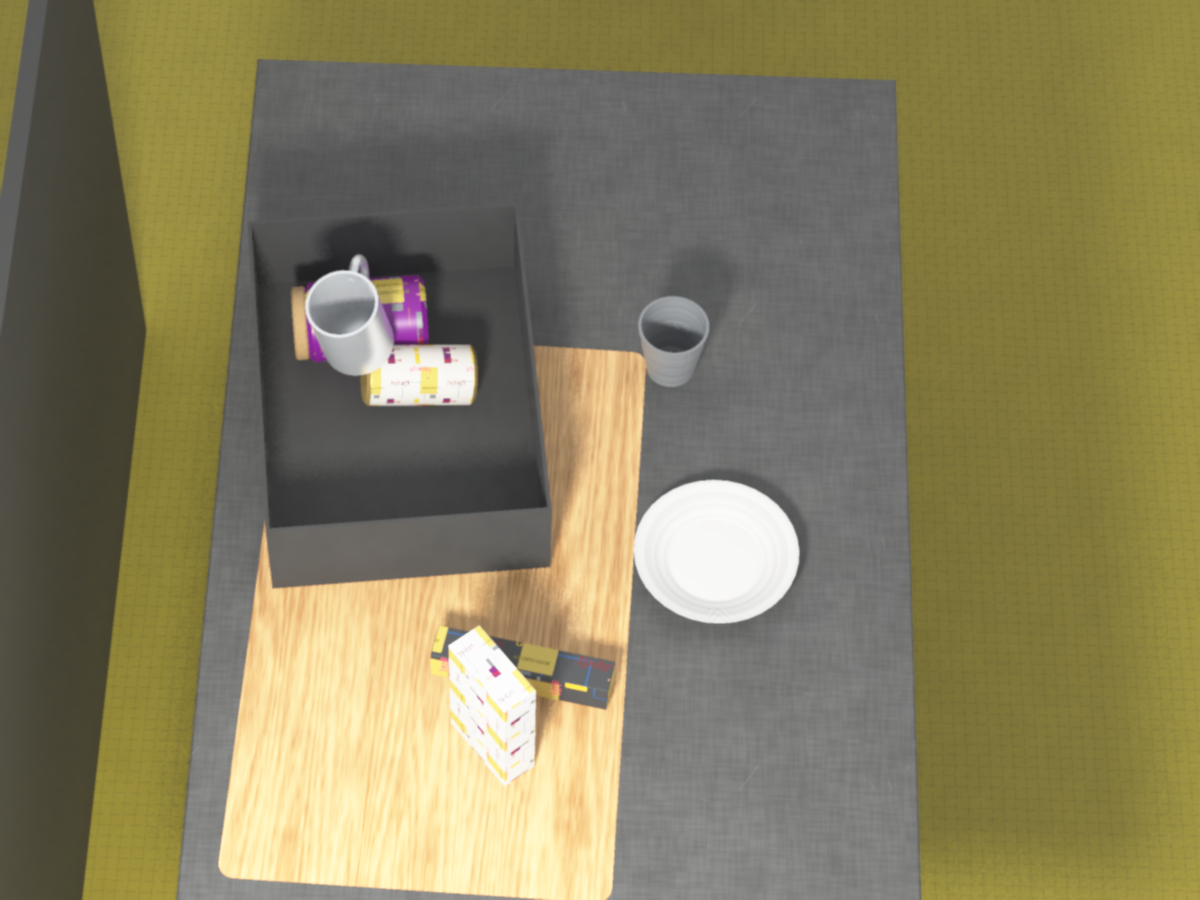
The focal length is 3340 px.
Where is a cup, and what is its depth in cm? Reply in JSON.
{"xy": [672, 339], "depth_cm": 375.1}
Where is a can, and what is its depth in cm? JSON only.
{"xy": [423, 377], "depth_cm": 365.2}
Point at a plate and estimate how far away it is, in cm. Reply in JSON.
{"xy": [716, 551], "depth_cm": 362.0}
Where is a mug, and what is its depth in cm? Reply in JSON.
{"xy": [350, 320], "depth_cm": 366.2}
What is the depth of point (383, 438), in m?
3.69
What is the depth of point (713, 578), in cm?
360.3
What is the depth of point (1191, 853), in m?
4.12
